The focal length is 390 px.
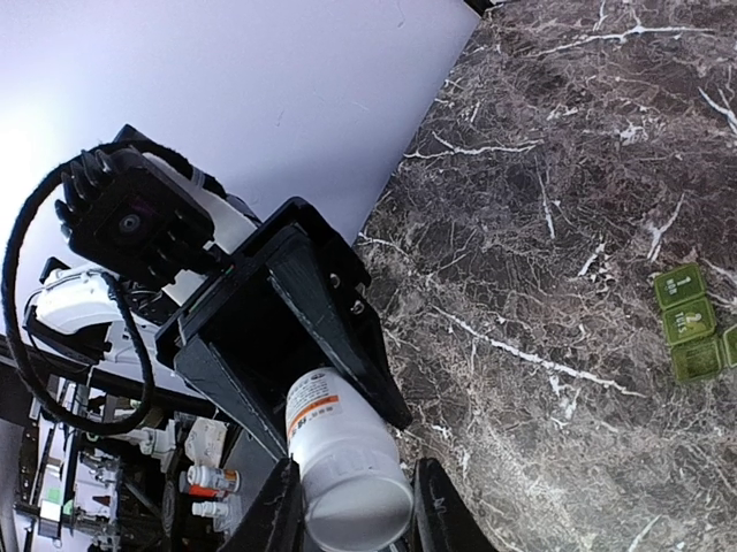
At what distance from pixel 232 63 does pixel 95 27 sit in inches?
9.60

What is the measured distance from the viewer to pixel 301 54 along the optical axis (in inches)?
23.17

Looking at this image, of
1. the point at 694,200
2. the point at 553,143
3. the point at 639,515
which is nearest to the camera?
the point at 639,515

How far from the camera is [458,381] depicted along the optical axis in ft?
1.347

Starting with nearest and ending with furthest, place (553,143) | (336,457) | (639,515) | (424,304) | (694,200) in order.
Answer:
(336,457)
(639,515)
(694,200)
(553,143)
(424,304)

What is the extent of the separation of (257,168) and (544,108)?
18.04 inches

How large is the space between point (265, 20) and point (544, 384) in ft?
2.131

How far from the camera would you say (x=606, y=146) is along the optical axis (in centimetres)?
34.1

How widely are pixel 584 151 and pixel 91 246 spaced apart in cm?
43.8

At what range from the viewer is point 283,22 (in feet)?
1.818

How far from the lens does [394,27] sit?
621mm

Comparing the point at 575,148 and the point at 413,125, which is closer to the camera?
the point at 575,148

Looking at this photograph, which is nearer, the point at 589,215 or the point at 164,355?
the point at 164,355

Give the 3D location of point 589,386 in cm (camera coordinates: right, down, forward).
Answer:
(19.8, 9.4, 29.0)

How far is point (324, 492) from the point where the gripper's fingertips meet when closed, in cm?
1.2

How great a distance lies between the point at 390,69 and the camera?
0.651 metres

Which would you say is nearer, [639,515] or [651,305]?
[639,515]

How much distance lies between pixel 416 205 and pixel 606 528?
48.9cm

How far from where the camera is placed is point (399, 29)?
0.624 m

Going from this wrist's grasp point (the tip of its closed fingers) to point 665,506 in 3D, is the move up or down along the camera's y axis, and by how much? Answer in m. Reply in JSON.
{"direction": "down", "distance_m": 0.118}

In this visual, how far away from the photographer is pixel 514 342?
37.1cm

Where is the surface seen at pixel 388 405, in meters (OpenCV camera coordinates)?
(0.010, 0.041, 0.122)

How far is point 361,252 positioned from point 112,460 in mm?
3616

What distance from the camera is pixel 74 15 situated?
412 mm

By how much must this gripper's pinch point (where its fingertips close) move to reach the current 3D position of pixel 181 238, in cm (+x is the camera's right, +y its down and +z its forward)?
(-6.0, -6.5, 3.2)

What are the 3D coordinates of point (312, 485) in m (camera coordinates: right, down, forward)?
(-0.011, 0.052, 0.088)

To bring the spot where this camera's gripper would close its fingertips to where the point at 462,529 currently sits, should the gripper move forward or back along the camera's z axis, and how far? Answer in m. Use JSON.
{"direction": "back", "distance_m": 0.032}
